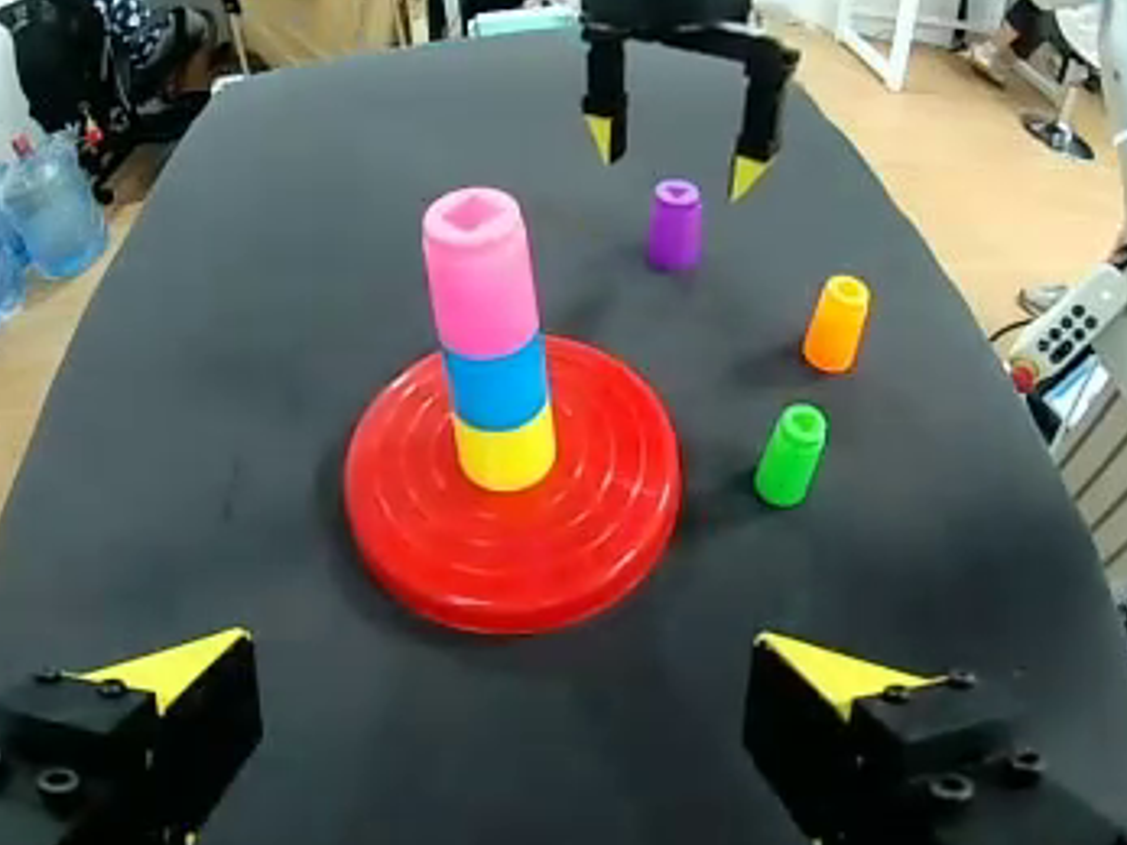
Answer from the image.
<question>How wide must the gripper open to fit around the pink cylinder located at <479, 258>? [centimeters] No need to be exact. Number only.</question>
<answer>4</answer>
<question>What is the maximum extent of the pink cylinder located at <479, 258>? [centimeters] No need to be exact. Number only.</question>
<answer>6</answer>
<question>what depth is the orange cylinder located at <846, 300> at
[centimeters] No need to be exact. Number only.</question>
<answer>35</answer>
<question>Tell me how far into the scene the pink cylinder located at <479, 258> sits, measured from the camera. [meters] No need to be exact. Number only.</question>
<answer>0.23</answer>
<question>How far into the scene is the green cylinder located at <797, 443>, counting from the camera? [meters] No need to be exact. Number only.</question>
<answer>0.29</answer>
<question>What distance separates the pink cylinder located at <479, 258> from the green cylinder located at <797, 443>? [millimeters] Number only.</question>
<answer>171</answer>
